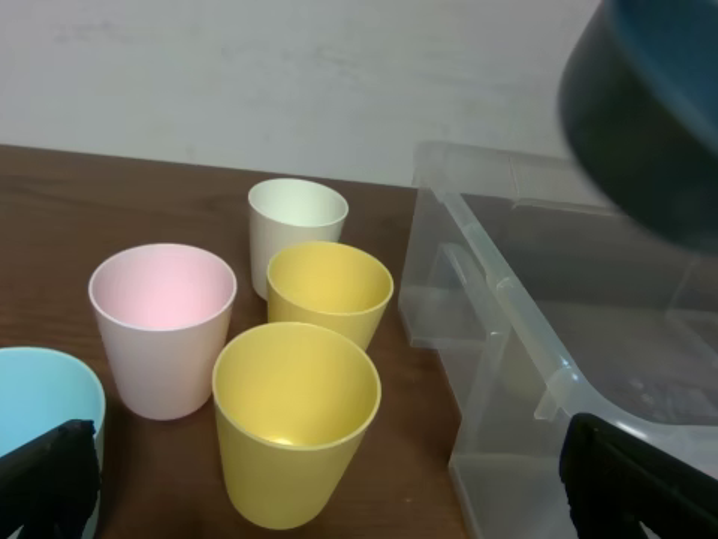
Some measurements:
With a barrier placed midway between the white cup near (298, 208) and the pink cup near (162, 289), which side of it in the image, right or left, would the arm reach to grab the pink cup near (162, 289)?
Answer:
left
Suppose a light puff of air blows the white cup near (298, 208) slightly toward the camera's left. Do the white cup near (298, 208) and the pink cup near (162, 289) end up closer together or further apart?
Answer:
closer together
